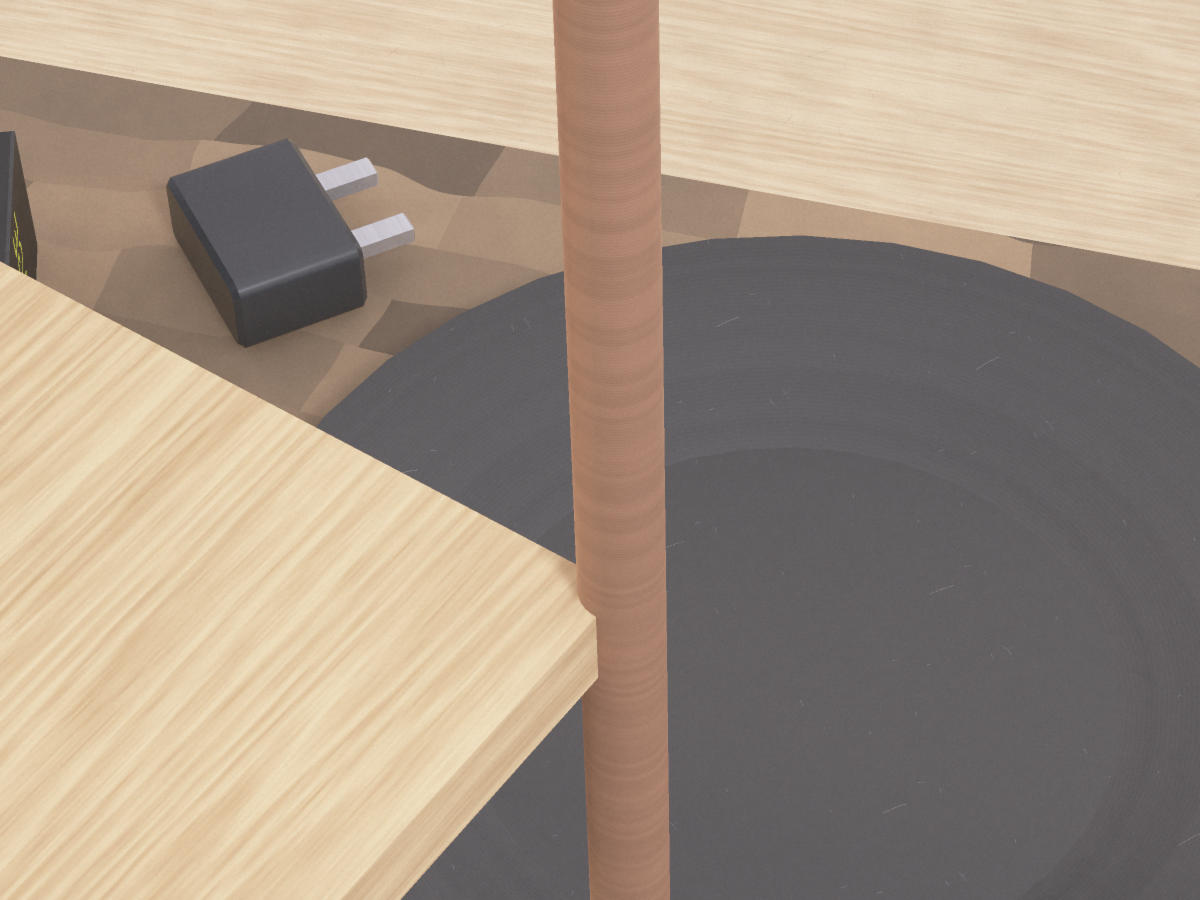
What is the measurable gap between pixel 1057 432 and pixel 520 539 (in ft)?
1.220

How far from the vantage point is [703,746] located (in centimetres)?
72.7

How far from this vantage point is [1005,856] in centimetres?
70.6

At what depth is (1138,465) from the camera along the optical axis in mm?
766

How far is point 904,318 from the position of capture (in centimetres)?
79.5

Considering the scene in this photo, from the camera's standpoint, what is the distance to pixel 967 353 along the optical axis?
789 millimetres

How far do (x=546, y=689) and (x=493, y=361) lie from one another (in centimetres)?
38.0

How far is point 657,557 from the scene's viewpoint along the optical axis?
1.335ft

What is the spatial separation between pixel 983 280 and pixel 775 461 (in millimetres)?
66

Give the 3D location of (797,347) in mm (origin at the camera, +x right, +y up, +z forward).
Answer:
(46, 24, 794)

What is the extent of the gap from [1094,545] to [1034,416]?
0.120 feet

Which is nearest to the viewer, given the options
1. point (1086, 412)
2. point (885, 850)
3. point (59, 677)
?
point (59, 677)

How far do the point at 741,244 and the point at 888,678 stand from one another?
121 millimetres

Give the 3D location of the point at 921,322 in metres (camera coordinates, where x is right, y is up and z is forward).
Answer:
(0.074, 0.029, 0.794)

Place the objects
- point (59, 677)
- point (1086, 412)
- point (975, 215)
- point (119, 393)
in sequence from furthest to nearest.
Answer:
point (975, 215) > point (1086, 412) > point (119, 393) > point (59, 677)

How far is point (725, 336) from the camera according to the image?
0.795 metres

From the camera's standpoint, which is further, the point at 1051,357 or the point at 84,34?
the point at 84,34

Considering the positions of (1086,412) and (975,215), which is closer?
(1086,412)

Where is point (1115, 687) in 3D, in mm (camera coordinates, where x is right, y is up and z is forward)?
(110, -51, 735)

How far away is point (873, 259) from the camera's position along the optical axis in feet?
2.629

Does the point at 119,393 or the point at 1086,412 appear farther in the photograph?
the point at 1086,412

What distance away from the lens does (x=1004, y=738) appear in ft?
2.384

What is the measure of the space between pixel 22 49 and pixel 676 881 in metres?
1.195
